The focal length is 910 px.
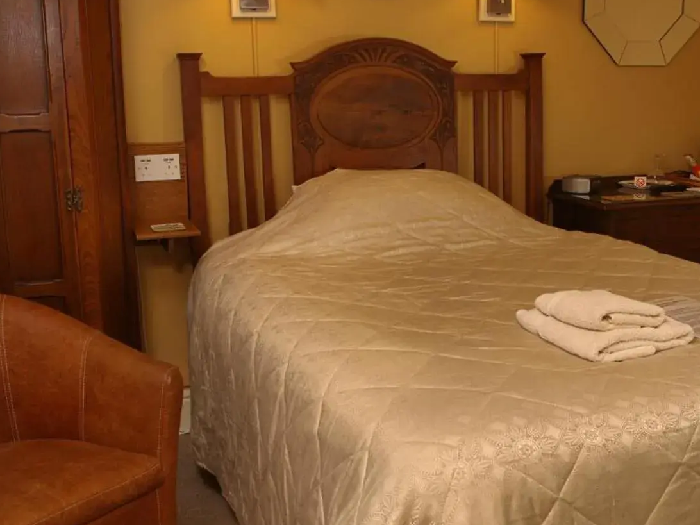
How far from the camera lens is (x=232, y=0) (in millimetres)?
3274

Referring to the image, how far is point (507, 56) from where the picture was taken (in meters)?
3.65

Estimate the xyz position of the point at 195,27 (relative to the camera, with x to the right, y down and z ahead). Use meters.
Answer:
(-0.53, -0.82, 3.26)

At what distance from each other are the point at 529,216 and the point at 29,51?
76.3 inches

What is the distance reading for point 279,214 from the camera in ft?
10.3

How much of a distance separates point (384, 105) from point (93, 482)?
6.38 feet

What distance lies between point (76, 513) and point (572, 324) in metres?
1.08

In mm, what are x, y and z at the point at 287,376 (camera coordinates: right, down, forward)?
(-134, 249, 2010)

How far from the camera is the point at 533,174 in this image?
3679mm

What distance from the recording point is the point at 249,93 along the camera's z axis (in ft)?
10.8

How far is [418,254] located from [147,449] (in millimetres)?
1197

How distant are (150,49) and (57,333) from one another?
137 cm

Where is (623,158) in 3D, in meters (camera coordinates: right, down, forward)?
(1.20, -0.46, 3.93)

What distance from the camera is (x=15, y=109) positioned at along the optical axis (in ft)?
9.00

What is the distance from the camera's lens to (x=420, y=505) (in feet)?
4.73

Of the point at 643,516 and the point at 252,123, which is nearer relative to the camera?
the point at 643,516

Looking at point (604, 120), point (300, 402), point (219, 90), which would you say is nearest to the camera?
point (300, 402)

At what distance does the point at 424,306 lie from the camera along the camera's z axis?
7.60ft

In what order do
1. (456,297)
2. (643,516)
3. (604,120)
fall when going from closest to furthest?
(643,516) < (456,297) < (604,120)

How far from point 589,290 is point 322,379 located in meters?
0.85

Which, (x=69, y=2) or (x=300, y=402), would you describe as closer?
(x=300, y=402)

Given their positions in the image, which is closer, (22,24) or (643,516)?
(643,516)

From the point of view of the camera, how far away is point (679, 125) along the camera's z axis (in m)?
3.99
